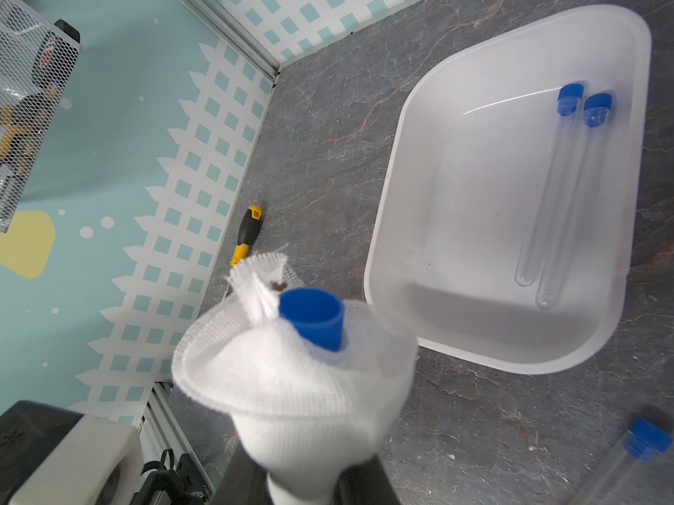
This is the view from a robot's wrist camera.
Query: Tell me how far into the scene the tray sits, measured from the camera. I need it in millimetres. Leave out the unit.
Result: 310
